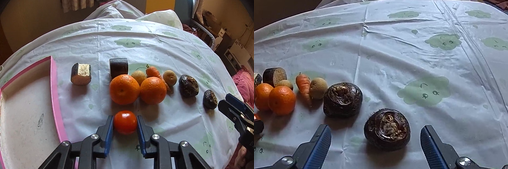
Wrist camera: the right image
[request] I'd like to know the width of the dark fruit located at column 387, row 128.
[reply] roughly 4.4 centimeters
[request] the depth at the dark fruit located at column 387, row 128?
[reply] roughly 15.0 centimeters
